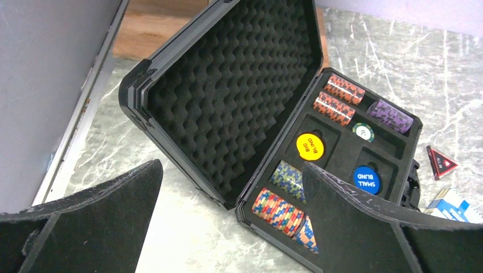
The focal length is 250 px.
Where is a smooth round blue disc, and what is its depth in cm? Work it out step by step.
Position in the image: (366, 177)
Opposite edges: (354, 172), (379, 185)
Apparent size = √((379 − 354)² + (185 − 172)²) = 28 px
Physical size ≈ 4.6 cm
Depth = focal length × physical size ÷ apparent size = 250 × 4.6 ÷ 28 = 41.1 cm
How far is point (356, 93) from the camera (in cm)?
43.3
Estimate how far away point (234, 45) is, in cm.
30.3
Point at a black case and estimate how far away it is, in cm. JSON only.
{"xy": [219, 96], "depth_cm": 30.3}
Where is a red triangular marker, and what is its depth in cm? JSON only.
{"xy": [443, 165], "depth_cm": 46.8}
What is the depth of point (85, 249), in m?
0.077
